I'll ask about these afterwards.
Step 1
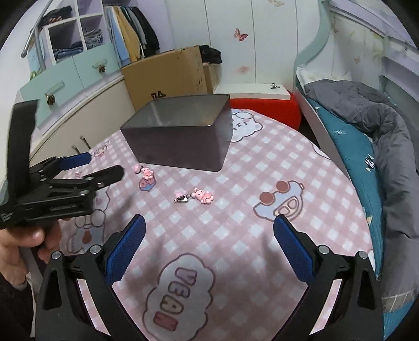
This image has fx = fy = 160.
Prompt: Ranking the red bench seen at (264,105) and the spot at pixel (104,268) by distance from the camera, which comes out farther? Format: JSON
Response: {"result": "red bench seen at (264,105)"}

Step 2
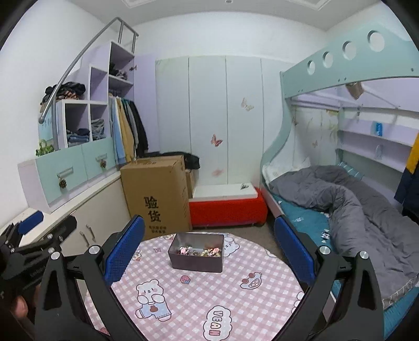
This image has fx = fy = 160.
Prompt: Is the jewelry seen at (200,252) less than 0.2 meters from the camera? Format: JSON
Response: {"result": false}

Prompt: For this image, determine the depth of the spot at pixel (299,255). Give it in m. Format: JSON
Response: {"result_m": 0.069}

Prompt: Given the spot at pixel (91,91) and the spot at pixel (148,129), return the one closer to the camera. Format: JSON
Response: {"result": "spot at pixel (91,91)"}

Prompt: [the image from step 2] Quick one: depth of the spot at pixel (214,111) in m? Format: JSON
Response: {"result_m": 1.619}

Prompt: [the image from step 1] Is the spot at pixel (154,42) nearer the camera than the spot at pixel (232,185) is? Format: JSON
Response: {"result": false}

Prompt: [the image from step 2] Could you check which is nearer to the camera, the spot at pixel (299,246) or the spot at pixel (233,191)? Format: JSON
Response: {"result": "spot at pixel (299,246)"}

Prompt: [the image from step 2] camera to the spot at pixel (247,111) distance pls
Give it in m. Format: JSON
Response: {"result_m": 1.609}

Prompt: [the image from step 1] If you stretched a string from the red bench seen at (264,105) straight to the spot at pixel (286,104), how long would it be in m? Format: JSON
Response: {"result_m": 0.179}

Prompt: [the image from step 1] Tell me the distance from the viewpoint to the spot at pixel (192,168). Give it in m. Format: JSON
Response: {"result_m": 0.221}

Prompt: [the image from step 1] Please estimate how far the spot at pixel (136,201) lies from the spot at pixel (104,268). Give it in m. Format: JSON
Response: {"result_m": 0.148}

